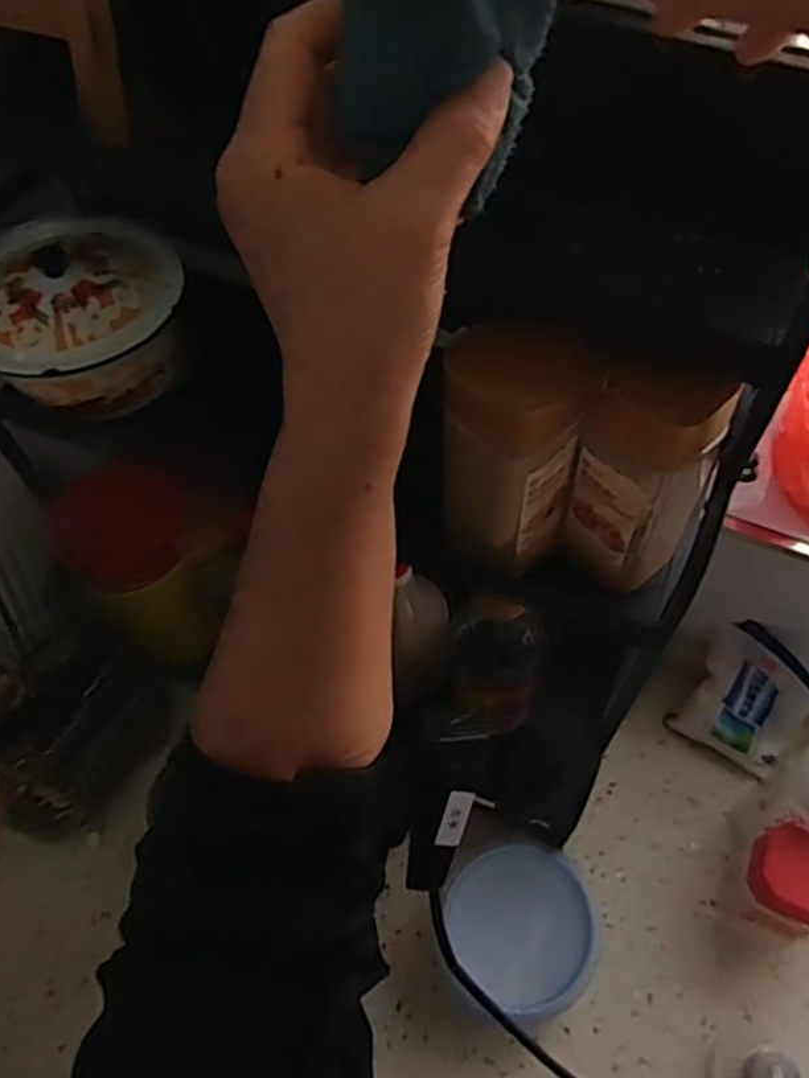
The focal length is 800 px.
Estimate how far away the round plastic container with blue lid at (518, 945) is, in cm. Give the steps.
Endpoints: (523, 842), (523, 1027)
Physical size ~ 15.7 cm
Size in pixels = 1027 - 842 = 185 px
Distance from the camera = focal length * physical size / size in pixels = 800 * 15.7 / 185 = 67.9 cm
